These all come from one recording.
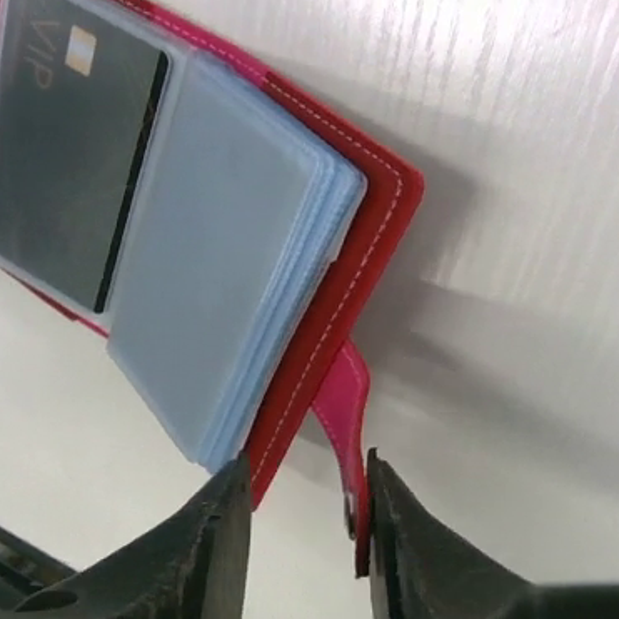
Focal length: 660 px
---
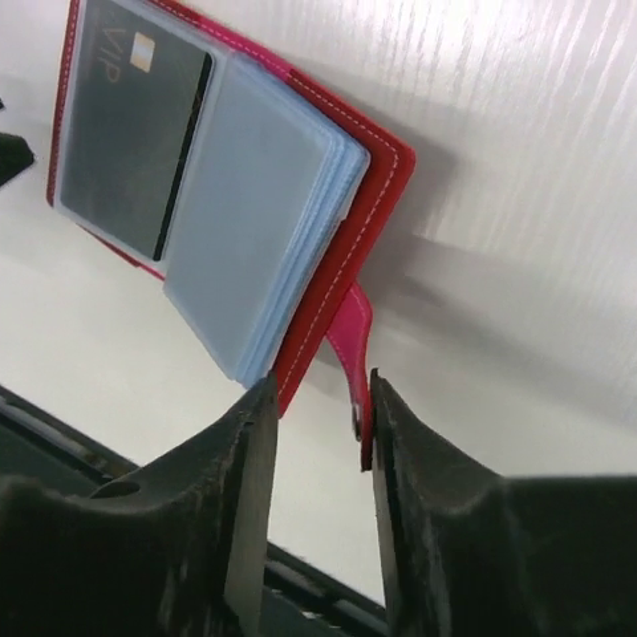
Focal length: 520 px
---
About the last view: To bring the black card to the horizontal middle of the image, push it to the right.
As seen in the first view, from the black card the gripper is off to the right.
